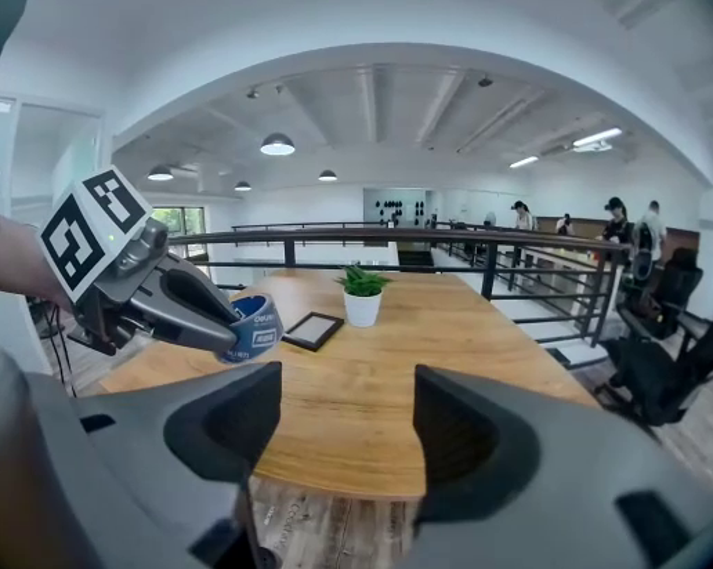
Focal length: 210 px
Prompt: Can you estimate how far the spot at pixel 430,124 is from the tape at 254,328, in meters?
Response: 5.665

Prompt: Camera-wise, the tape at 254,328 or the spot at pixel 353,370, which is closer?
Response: tape at 254,328

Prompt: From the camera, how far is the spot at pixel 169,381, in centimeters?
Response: 31.0

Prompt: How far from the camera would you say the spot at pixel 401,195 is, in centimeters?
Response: 609.3

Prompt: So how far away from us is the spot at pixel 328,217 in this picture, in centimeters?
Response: 637.6

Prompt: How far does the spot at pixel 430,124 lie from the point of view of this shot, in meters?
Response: 3.997

